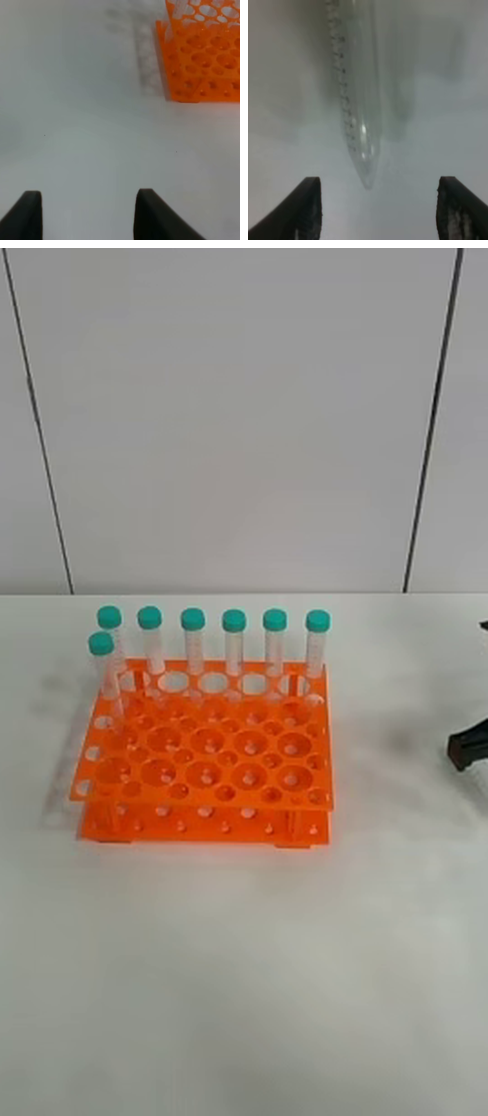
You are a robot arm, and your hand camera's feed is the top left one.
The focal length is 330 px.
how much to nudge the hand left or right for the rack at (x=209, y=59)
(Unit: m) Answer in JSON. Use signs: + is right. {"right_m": 0.184}
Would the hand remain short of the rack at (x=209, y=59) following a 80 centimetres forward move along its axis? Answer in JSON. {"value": false}
